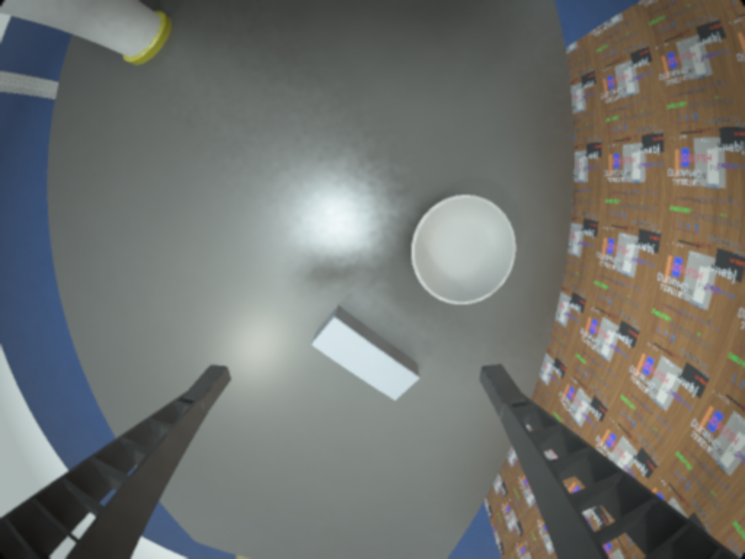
Give the distance from the end effector fingertips to the block near (365, 354). Measure in m. 0.212 metres.
Please say if the bowl near (463, 249) is on the left or right of the tool. Right.
Suppose you drive the end effector forward by 0.4 metres. Would you still come up short of pixel (435, 406)? Yes or no? No.
Tell me how far into the scene the bowl near (463, 249) sits, measured from the camera. Measure in m. 0.313 metres.
depth of pixel (480, 112)
Measure in m. 0.273 metres.
I need to know whether pixel (463, 35) is less than 0.22 metres from the hand's fingertips. Yes or no? No.
